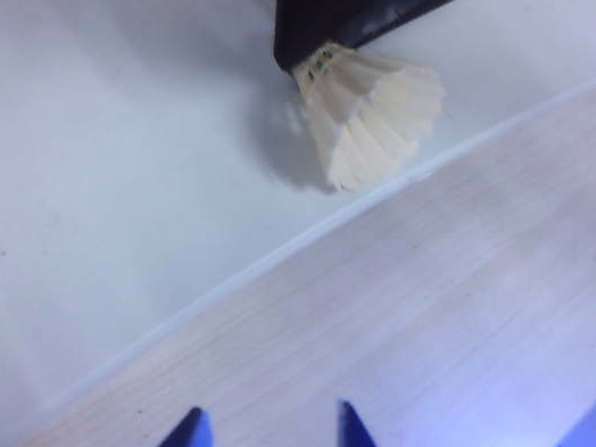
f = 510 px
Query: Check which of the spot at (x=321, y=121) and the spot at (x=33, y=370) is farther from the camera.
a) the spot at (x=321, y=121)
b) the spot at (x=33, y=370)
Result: a
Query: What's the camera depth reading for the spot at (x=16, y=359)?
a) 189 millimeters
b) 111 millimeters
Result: a
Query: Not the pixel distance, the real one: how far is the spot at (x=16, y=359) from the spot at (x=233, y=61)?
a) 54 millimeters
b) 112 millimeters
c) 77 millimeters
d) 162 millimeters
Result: d
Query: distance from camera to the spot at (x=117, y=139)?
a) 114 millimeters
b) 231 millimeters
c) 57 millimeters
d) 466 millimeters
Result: b
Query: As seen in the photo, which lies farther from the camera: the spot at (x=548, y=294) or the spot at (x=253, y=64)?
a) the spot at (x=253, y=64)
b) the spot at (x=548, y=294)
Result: b
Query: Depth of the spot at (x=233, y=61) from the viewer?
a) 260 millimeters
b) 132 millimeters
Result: a
